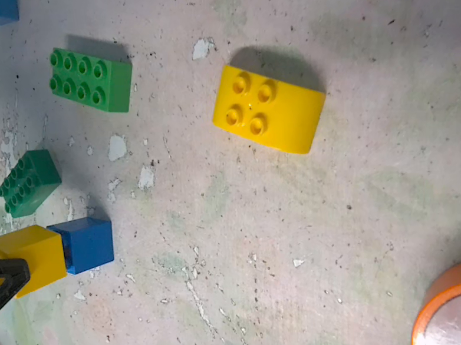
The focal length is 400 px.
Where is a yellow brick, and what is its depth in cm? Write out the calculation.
Position in the image: (267, 110)
Edge pixels: (217, 97), (317, 125)
Size in the image = sqrt((317 - 217)^2 + (125 - 97)^2) = 104 px
True size: about 5.8 cm
Depth = focal length * true size / size in the image = 400 * 5.8 / 104 = 22.3 cm
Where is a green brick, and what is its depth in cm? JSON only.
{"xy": [91, 80], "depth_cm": 28.2}
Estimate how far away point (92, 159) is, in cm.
32.7
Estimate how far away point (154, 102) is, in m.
0.279
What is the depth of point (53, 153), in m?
0.355
